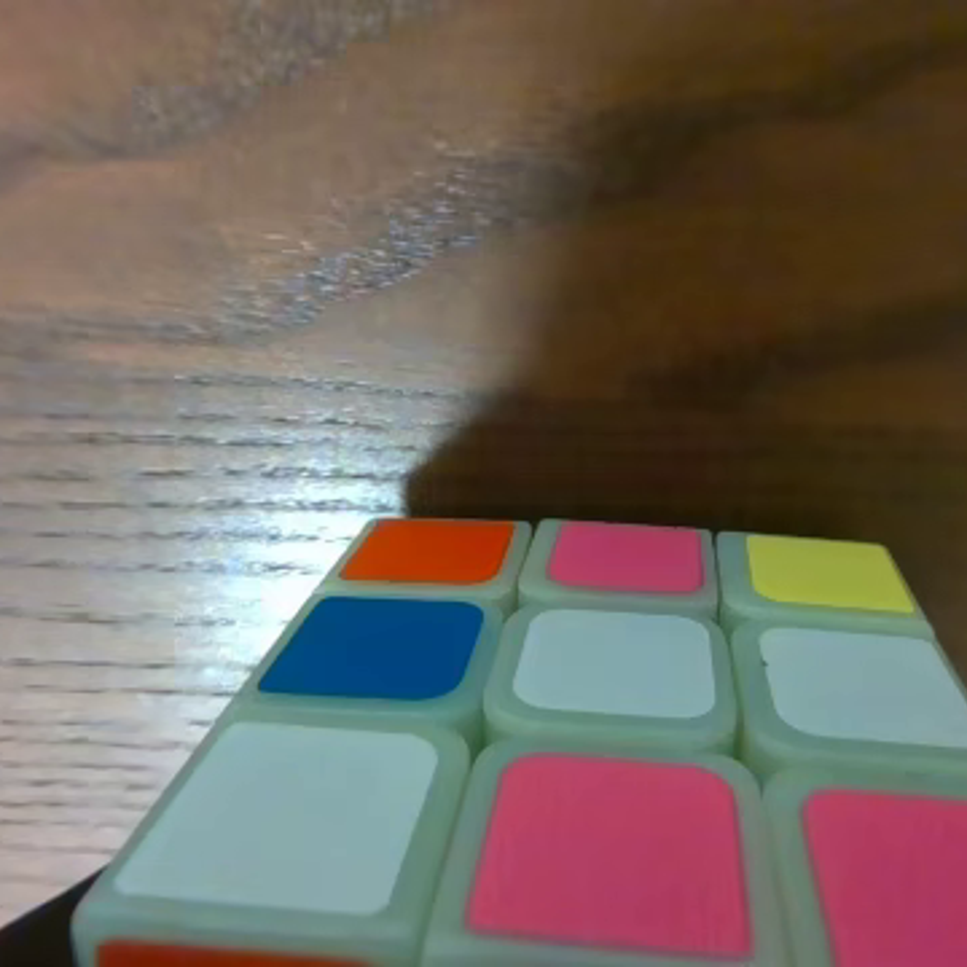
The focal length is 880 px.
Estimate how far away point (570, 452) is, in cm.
9.5
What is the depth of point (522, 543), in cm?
8.6
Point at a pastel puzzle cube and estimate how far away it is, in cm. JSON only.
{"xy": [272, 871], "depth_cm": 5.1}
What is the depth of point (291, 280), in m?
0.092
